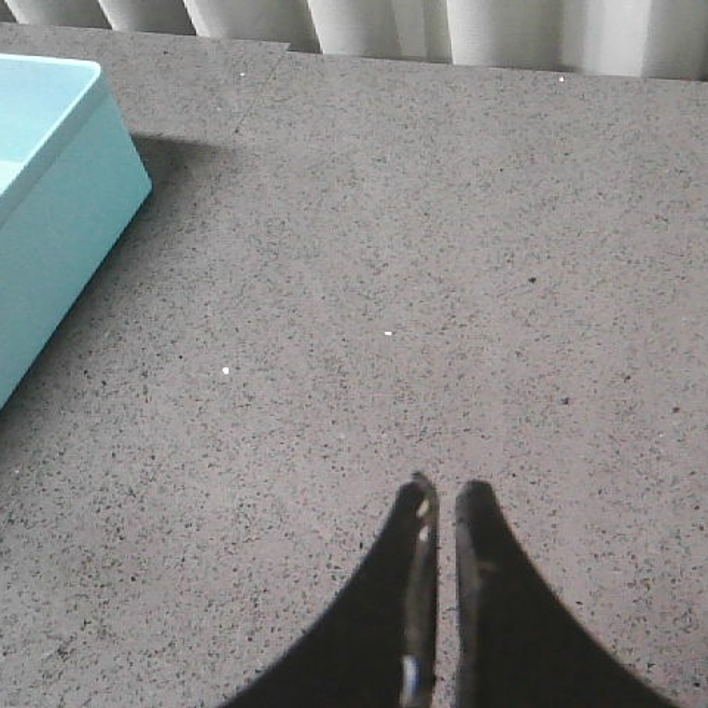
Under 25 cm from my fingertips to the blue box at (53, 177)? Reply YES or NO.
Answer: NO
